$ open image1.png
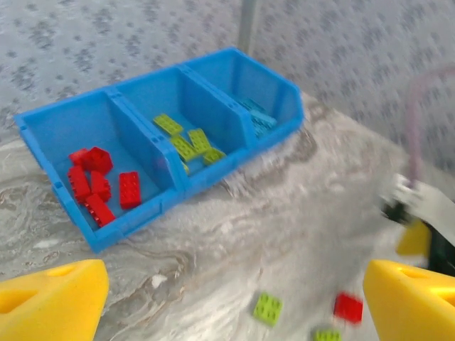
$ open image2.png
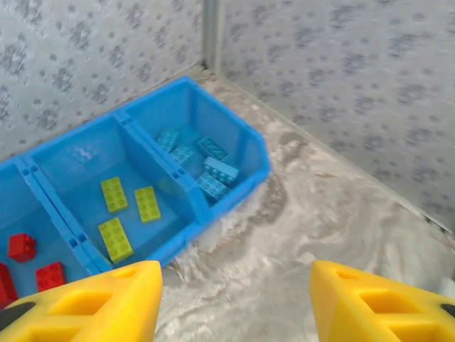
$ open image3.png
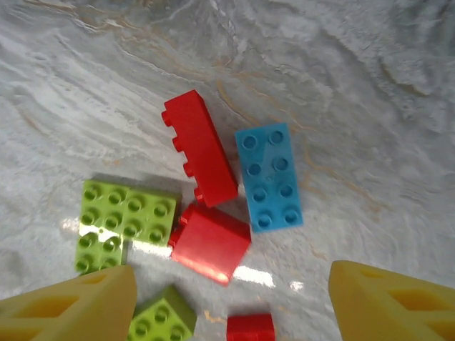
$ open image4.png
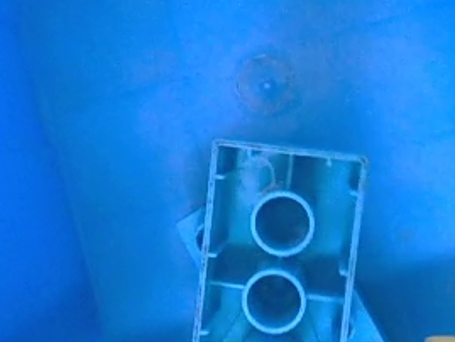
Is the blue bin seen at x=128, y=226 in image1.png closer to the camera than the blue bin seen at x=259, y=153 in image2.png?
yes

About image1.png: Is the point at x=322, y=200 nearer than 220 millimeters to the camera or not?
no

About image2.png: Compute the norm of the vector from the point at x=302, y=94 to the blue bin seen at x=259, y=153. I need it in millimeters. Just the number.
259

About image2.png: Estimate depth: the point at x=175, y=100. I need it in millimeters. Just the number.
540

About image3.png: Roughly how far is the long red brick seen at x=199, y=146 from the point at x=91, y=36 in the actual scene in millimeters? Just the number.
108

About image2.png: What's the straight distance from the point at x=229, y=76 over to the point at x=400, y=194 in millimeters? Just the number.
523

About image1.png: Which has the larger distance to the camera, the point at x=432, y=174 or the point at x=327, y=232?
point at x=432, y=174

